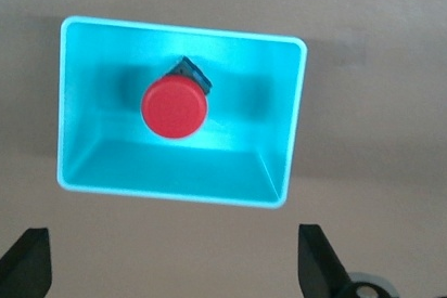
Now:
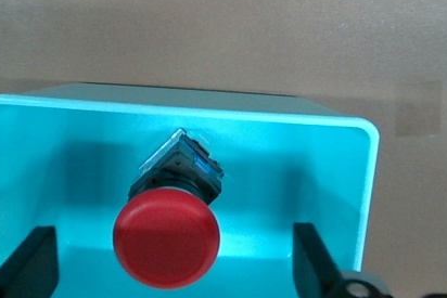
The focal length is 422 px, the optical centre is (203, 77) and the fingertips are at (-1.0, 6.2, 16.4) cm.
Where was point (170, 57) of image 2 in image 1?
[178, 7]
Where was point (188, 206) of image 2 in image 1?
[188, 87]
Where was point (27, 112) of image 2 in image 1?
[84, 34]
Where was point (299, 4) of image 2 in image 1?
out of view
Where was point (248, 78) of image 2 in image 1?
[231, 21]
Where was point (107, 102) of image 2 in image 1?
[140, 22]
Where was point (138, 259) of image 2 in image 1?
[156, 117]
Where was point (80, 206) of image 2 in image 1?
[110, 110]
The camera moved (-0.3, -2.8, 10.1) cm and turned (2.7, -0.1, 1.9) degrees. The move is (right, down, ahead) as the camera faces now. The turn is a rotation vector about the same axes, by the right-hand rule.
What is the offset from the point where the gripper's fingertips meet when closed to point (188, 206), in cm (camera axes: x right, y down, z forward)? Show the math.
Match in image 1: (188, 87)
Lens distortion: small
With the camera's turn undone = (188, 87) rotated by (-2.7, 0.1, -1.9) degrees = (189, 107)
Parallax in y = 107 - 206 = -99 px
Pixels from centre = 107 - 77 = 30 px
Depth = (focal length × move down - pixels from centre × move ahead) / parallax = (422 × (-2.8) - 30 × 10.1) / (-99) = (-1181.6 - 303) / (-99) = -1484.6 / (-99) = 15.0 cm
Right of the camera = (x - centre x) × depth / focal length = (188 - 203) × 15.0 / 422 = -0.5 cm
Down from the camera = (y - centre y) × depth / focal length = (206 - 77) × 15.0 / 422 = 4.6 cm
Offset = (right, down, depth) - fingertips = (-0.5, 4.6, 15.0) - (-1.0, 6.2, 16.4) = (0.5, -1.6, -1.4) cm
Between the fingers? maybe
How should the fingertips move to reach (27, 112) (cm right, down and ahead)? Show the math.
Match in image 1: (84, 34)
Lens distortion: small
With the camera's turn undone = (84, 34) rotated by (-2.7, 0.1, -1.9) degrees = (84, 58)
Parallax in x = 84 - 27 = 57 px
Pixels from centre = 84 - 203 = -119 px
Depth = (focal length × move right - pixels from centre × move ahead) / parallax = (422 × (-0.3) - (-119) × 10.1) / 57 = (-126.6 - (-1201.9)) / 57 = 1075.3 / 57 = 18.9 cm
Right of the camera = (x - centre x) × depth / focal length = (27 - 203) × 18.9 / 422 = -7.9 cm
Down from the camera = (y - centre y) × depth / focal length = (112 - 77) × 18.9 / 422 = 1.6 cm
Offset = (right, down, depth) - fingertips = (-7.9, 1.6, 18.9) - (-1.0, 6.2, 16.4) = (-6.9, -4.6, 2.5) cm
Between the fingers? no
